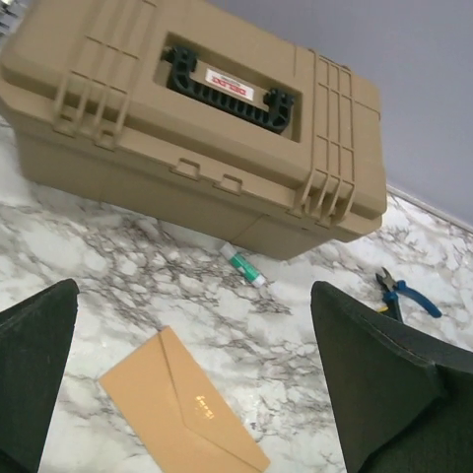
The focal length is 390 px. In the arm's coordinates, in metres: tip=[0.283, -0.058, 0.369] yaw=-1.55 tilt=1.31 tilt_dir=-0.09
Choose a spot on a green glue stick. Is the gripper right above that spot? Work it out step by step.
Green glue stick: pixel (238, 261)
Spot straight below the gripper: (86, 372)
Error right in the picture ≈ 0.199 m
Error up in the picture ≈ 0.165 m
Picture right, in the arm's axes = (cos(yaw), sin(yaw)) = (cos(-1.55), sin(-1.55)) = (0.021, -1.000)
Picture up, in the arm's axes = (-sin(yaw), cos(yaw)) = (1.000, 0.021)
Move = error right × picture right + error up × picture up = 0.199 × (0.021, -1.000) + 0.165 × (1.000, 0.021) = (0.169, -0.196) m
Goal = tip + move = (0.283, -0.058) + (0.169, -0.196) = (0.452, -0.254) m
Length of the move = √(0.169² + (-0.196)²) = 0.259 m
Lined up (within 0.02 m)? 0.259 ≥ 0.02, so no
